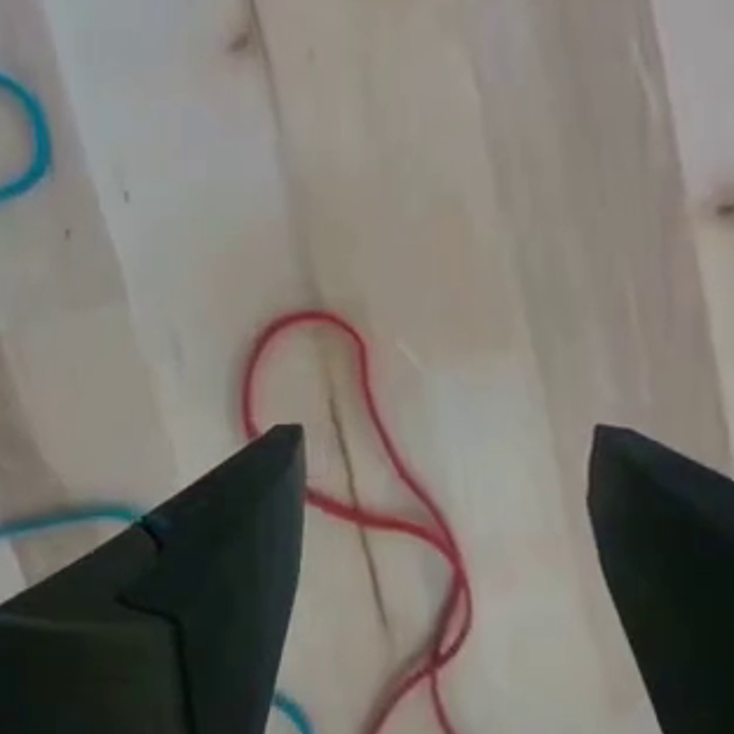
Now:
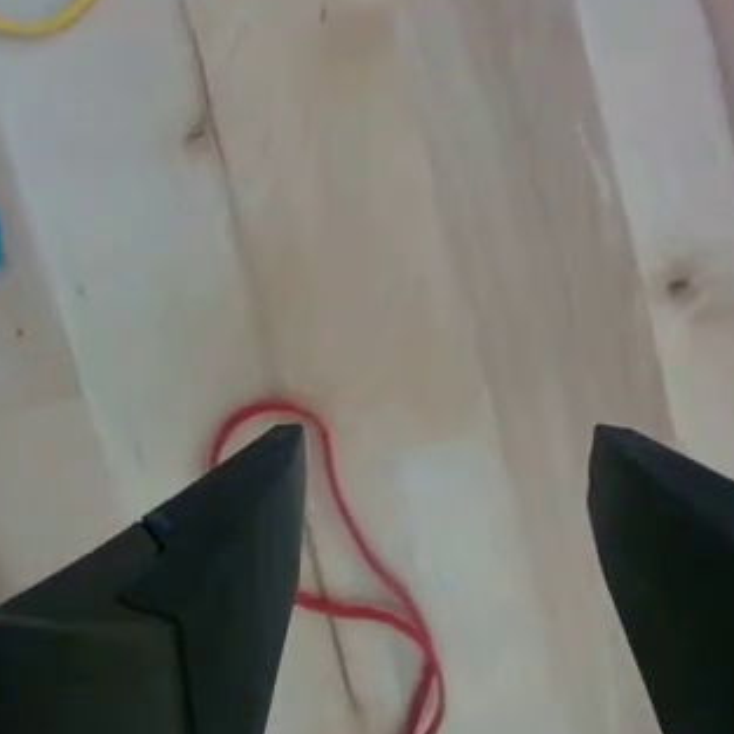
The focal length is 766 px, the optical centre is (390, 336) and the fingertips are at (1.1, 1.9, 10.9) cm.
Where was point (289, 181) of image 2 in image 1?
[332, 95]
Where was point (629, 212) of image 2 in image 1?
[680, 134]
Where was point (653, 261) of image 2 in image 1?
[702, 185]
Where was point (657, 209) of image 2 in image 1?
[710, 131]
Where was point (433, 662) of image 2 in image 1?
[461, 576]
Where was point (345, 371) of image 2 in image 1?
[383, 285]
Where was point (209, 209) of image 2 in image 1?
[252, 120]
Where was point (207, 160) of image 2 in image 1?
[251, 71]
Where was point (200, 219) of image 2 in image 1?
[243, 129]
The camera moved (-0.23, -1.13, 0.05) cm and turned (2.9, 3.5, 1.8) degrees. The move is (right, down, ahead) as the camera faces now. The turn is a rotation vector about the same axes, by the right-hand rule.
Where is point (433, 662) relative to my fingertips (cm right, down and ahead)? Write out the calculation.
In image 1: (461, 576)
Lens distortion: small
Corrected for the turn = (461, 576) rotated by (-2.9, -3.5, -1.8) degrees = (423, 617)
Disparity in y = 617 - 662 = -45 px
Pixels from centre = 617 - 336 = 281 px
Depth = (focal length * move down - pixels from centre * move ahead) / disparity = (766 * (-1.13) - 281 * 0.05) / (-45) = (-865.58 - 14.05) / (-45) = -879.63 / (-45) = 19.5 cm
Right of the camera = (x - centre x) * depth / focal length = (433 - 390) * 19.5 / 766 = 1.1 cm
Down from the camera = (y - centre y) * depth / focal length = (662 - 336) * 19.5 / 766 = 8.3 cm
Offset = (right, down, depth) - fingertips = (1.1, 8.3, 19.5) - (1.1, 1.9, 10.9) = (0.0, 6.4, 8.6) cm
Is that point where the fingertips would close? no
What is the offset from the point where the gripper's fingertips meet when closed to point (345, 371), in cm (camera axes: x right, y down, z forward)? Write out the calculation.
In image 1: (383, 285)
Lens distortion: small
Corrected for the turn = (383, 285) rotated by (-2.9, -3.5, -1.8) degrees = (335, 325)
Disparity in y = 325 - 371 = -46 px
Pixels from centre = 325 - 336 = -11 px
Depth = (focal length * move down - pixels from centre * move ahead) / disparity = (766 * (-1.13) - (-11) * 0.05) / (-46) = (-865.58 - (-0.55)) / (-46) = -865.03 / (-46) = 18.8 cm
Right of the camera = (x - centre x) * depth / focal length = (345 - 390) * 18.8 / 766 = -1.1 cm
Down from the camera = (y - centre y) * depth / focal length = (371 - 336) * 18.8 / 766 = 0.9 cm
Offset = (right, down, depth) - fingertips = (-1.1, 0.9, 18.8) - (1.1, 1.9, 10.9) = (-2.2, -1.0, 7.9) cm
Is that point where the fingertips would close? no
